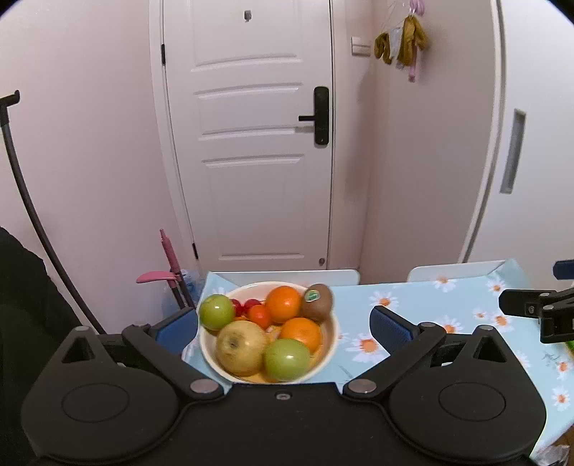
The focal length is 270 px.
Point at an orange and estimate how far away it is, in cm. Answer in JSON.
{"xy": [300, 333], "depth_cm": 34.6}
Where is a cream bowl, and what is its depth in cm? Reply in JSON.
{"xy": [328, 353], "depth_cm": 33.3}
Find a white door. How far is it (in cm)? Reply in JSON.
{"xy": [251, 143], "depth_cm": 118.0}
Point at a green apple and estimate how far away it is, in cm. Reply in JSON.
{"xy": [287, 359], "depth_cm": 29.6}
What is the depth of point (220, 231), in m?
1.439
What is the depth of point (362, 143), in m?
1.161
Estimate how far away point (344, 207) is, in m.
1.351
